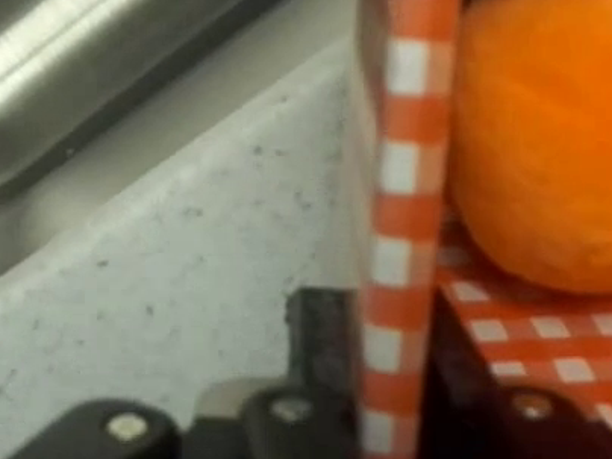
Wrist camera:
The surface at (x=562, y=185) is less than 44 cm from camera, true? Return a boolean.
True

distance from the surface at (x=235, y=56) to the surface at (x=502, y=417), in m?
0.208 m

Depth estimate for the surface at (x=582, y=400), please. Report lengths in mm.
200 mm

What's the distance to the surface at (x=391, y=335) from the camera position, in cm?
12.8 cm

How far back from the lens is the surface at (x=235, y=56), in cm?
32.0 cm

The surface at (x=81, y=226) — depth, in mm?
236 mm

